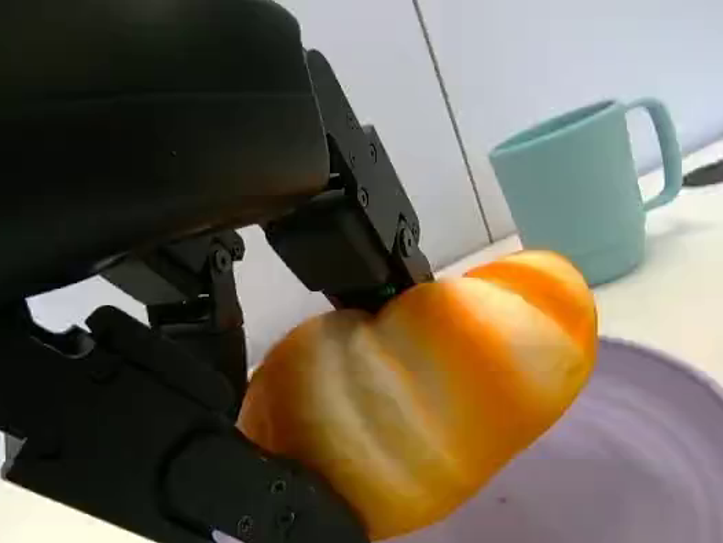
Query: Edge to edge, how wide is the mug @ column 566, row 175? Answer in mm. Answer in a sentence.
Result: The true width of the mug @ column 566, row 175 is 111 millimetres.
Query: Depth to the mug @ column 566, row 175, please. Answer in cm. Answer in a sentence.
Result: The camera is separated from the mug @ column 566, row 175 by 31.8 centimetres.
